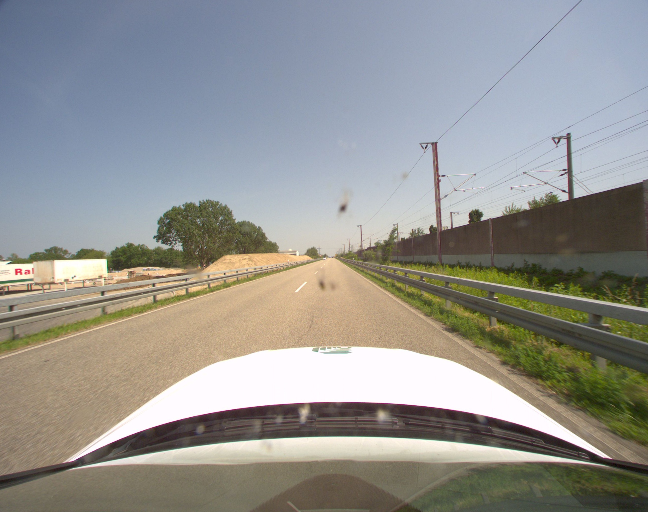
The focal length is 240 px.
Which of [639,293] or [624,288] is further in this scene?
[624,288]

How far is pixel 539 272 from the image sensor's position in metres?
11.6

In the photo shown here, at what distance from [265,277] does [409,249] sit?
19951 mm

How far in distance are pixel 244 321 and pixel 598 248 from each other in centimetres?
1281

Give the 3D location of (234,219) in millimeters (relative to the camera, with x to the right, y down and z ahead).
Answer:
(-16017, -5939, 41149)

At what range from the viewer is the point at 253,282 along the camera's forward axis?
1573 cm

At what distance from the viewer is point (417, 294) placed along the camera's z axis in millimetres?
8228

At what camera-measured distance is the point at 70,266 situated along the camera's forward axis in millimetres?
32303

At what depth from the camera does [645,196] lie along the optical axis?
25.3 feet

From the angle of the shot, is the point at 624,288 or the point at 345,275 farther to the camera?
the point at 345,275

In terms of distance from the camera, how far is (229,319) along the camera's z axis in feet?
20.0

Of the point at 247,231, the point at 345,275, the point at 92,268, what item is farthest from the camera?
the point at 247,231

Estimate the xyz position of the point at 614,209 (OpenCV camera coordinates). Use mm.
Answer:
(10150, -1582, 8599)

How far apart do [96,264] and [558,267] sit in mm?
51541

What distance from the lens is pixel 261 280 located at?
17.2m

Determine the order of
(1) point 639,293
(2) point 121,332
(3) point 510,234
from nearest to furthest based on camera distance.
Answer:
(2) point 121,332
(1) point 639,293
(3) point 510,234

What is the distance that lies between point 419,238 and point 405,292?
2076cm

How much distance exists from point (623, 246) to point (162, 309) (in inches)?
617

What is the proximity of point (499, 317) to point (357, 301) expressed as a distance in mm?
4309

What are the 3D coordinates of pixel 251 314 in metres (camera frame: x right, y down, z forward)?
(-2.09, 1.60, 6.59)

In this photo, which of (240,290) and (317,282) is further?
(317,282)

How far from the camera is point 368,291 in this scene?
10.5 meters

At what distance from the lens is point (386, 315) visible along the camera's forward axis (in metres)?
6.16
